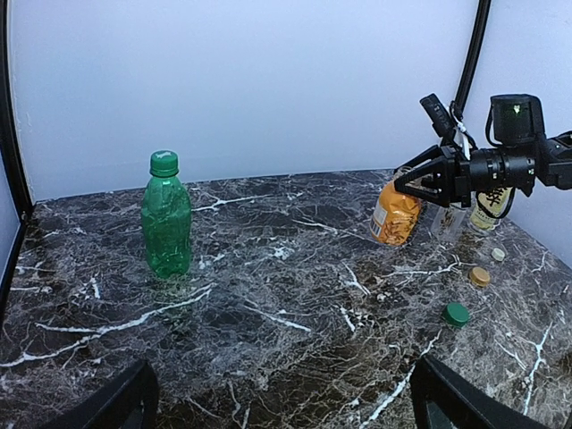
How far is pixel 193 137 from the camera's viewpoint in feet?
1.907

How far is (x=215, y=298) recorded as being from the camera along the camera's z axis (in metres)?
0.360

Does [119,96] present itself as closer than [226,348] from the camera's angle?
No

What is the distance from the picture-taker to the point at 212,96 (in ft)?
1.813

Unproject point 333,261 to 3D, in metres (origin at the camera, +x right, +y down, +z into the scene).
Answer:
(0.083, 0.069, 0.455)

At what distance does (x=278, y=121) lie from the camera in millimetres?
647

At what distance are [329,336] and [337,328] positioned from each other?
0.68 inches

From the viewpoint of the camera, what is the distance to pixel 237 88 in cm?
56.6

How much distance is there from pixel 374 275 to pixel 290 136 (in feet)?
1.245

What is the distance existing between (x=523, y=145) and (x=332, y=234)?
0.334 m

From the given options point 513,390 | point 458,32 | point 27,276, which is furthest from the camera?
point 458,32

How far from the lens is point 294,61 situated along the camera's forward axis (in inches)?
22.95

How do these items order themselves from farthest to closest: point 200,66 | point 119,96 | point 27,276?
point 200,66, point 119,96, point 27,276

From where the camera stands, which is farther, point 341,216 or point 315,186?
point 315,186

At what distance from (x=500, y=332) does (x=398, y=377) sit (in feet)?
0.690

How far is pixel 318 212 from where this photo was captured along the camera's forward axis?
1.865 ft

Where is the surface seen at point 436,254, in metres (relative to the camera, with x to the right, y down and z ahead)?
(0.290, 0.071, 0.510)

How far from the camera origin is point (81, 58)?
402mm

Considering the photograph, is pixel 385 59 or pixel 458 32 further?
pixel 458 32

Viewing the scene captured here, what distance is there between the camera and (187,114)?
551 mm

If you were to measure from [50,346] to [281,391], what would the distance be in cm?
25.4

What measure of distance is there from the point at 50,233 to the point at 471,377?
634 mm

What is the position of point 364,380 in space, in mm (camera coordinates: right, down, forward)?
(92, 177, 289)
